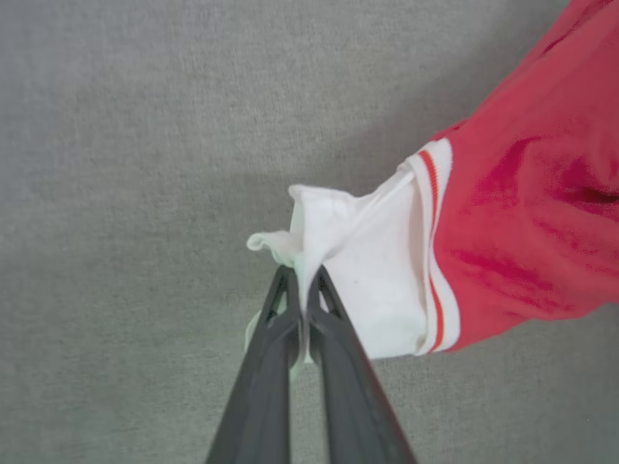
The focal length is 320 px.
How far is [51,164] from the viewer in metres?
0.15

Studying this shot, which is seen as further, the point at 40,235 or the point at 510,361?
the point at 510,361

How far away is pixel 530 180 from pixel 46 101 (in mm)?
269

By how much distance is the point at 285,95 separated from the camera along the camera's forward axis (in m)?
0.18

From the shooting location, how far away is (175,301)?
156 millimetres

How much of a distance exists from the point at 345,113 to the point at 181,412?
17.8cm

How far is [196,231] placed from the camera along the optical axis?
0.525 ft

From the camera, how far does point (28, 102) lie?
0.509ft

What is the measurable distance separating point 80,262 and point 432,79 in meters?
0.22

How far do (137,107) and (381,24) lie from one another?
0.504 ft

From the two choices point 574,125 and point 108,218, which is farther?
point 574,125

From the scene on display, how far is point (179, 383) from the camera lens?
0.504 feet

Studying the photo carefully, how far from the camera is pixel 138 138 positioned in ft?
0.53

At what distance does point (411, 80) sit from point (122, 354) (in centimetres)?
21.7

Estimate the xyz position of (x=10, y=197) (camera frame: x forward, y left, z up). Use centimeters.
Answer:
(14.9, 14.8, 1.7)

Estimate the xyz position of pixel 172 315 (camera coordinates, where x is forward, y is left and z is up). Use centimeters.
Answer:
(15.5, 6.7, -4.0)

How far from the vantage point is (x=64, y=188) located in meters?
0.15

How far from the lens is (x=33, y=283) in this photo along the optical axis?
14.7 cm

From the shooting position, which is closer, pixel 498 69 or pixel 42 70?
pixel 42 70

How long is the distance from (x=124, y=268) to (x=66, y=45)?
12.6 cm

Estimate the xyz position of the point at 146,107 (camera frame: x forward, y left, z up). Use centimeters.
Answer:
(16.3, 8.6, 6.6)
